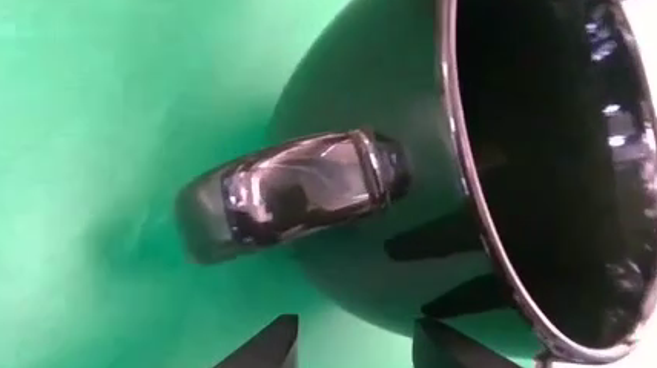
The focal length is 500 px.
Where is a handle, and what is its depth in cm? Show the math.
Position in the image: (307, 184)
Edges: (277, 147), (306, 235)
Size in pixels = √((306 - 277)² + (235 - 147)²) = 93 px
True size ≈ 1.7 cm
Depth = focal length × true size / size in pixels = 500 × 1.7 / 93 = 9.1 cm
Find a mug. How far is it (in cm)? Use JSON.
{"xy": [455, 186], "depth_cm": 8.9}
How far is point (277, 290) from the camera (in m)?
0.179
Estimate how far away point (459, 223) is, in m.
0.091
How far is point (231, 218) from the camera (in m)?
0.093
